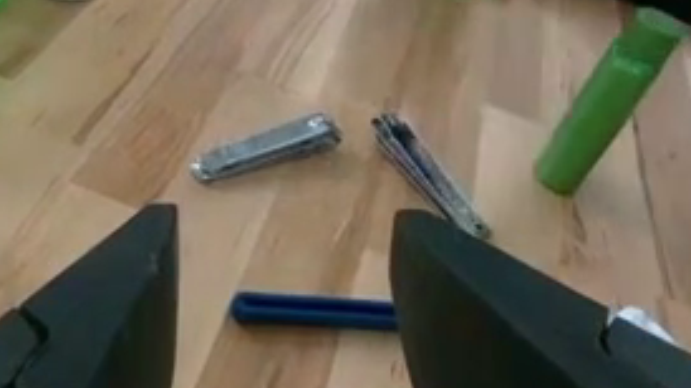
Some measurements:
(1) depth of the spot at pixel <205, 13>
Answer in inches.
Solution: 17.9
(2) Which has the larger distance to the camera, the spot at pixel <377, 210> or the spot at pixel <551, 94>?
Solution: spot at pixel <551, 94>
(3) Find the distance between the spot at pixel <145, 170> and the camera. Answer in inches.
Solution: 13.9
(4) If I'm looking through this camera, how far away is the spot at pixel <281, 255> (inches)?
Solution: 13.6
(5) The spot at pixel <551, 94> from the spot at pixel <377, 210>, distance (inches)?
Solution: 6.9
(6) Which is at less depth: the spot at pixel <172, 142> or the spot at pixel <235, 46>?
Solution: spot at pixel <172, 142>
